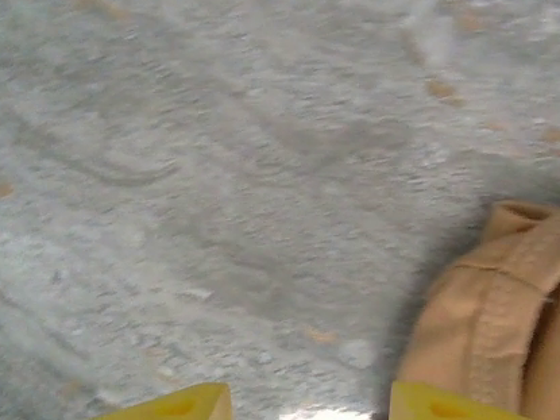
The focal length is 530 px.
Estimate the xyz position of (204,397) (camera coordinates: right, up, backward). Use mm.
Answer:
(-12, -29, -83)

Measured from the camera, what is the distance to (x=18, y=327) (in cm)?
17.1

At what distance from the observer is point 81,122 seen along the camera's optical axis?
15.4 centimetres

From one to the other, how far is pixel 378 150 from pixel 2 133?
10.9 cm

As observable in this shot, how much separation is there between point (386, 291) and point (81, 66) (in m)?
0.109

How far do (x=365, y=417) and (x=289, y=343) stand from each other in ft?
0.116

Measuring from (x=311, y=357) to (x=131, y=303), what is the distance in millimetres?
58

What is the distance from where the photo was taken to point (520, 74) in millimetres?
140

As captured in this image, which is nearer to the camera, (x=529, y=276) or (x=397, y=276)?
(x=529, y=276)

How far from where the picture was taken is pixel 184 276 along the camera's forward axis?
6.38 inches

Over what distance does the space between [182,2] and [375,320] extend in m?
0.107

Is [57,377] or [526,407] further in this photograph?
[57,377]

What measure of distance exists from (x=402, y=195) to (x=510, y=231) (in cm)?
3.1

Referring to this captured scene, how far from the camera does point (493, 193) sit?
14.8 centimetres

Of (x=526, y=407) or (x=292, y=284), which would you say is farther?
(x=292, y=284)

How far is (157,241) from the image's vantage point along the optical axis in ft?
0.525

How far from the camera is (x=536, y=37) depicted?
0.138 meters

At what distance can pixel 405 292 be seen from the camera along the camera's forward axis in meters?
0.157

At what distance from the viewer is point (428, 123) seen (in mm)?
145

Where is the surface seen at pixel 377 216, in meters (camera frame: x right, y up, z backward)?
(0.028, -0.002, -0.153)

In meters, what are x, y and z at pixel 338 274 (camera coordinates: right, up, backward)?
(0.017, -0.019, -0.158)
